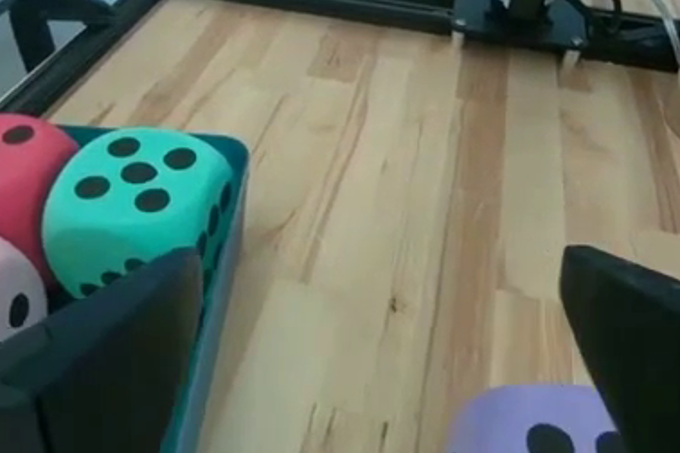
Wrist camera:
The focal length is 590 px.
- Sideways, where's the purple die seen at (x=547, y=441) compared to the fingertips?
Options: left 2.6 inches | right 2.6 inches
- right 2.6 inches
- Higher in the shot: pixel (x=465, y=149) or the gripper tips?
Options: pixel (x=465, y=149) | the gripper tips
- pixel (x=465, y=149)
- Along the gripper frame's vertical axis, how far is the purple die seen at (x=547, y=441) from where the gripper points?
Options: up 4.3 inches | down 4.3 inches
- down 4.3 inches
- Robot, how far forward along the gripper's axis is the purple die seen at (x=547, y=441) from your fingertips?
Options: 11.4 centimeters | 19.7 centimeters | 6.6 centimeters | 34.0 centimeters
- 6.6 centimeters
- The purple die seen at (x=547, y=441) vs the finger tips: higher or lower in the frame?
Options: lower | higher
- lower
